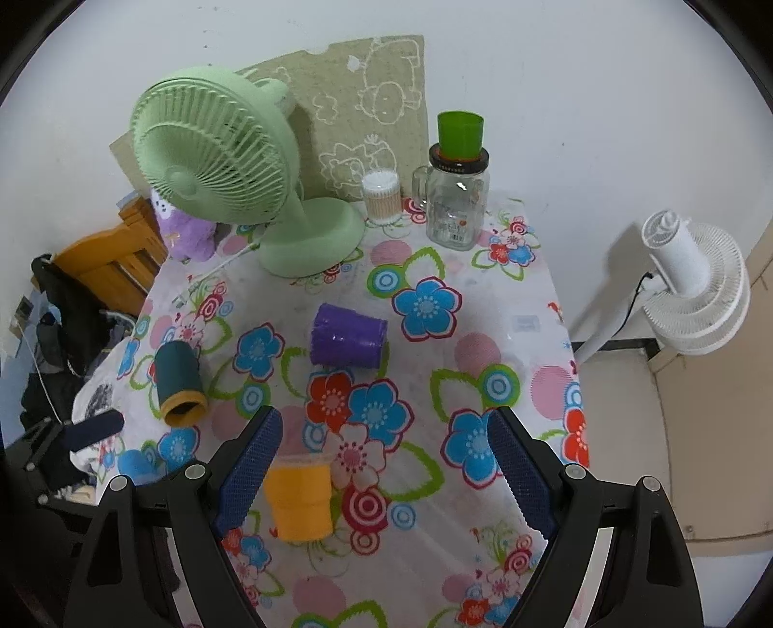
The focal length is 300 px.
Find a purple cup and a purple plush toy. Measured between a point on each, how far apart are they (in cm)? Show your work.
Purple cup: at (344, 336), depth ≈ 29.1 cm
Purple plush toy: at (186, 236), depth ≈ 42.2 cm
Difference in the image plane ≈ 35.4 cm
Depth difference = 42.2 − 29.1 = 13.1 cm
Straight-line distance = √(difference in the image plane² + depth difference²) = √(35.4² + 13.1²) = 37.7 cm
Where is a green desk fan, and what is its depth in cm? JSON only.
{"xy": [216, 145], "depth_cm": 18.4}
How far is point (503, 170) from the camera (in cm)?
42.5
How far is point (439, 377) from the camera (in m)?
0.32
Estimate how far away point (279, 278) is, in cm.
42.2
